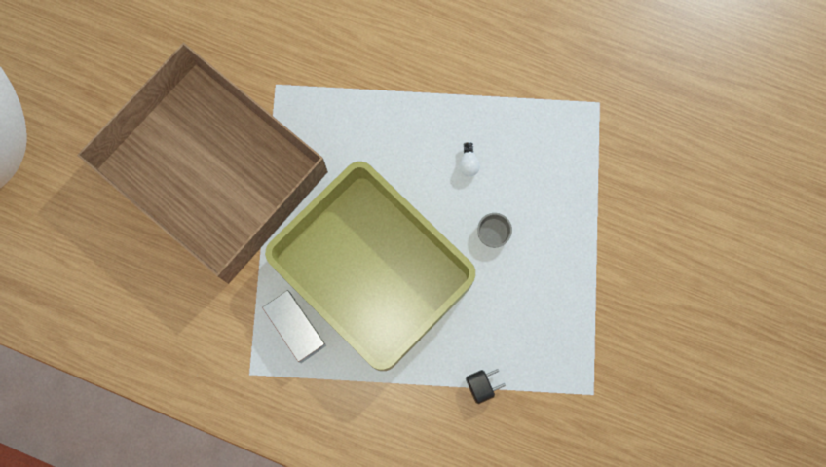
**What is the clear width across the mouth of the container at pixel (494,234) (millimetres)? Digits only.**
39

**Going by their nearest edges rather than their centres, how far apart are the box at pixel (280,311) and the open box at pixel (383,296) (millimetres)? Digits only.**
6

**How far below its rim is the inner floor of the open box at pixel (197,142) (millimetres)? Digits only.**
67

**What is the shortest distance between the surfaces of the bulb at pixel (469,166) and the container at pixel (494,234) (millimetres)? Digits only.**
53

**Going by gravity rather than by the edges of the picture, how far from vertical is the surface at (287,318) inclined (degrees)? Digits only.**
90

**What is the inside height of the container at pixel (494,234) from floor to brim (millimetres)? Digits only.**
17

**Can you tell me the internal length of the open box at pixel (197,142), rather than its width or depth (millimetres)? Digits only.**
225

